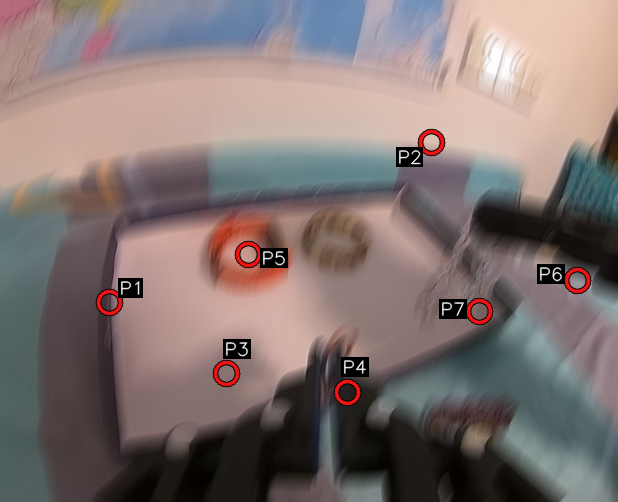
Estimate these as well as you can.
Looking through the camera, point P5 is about 25.2 centimetres away.
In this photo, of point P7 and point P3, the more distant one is point P7.
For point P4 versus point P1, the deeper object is point P1.
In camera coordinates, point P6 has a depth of 31.8 centimetres.
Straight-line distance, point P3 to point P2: 42.6 centimetres.
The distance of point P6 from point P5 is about 44.8 centimetres.
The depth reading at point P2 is 42.6 centimetres.
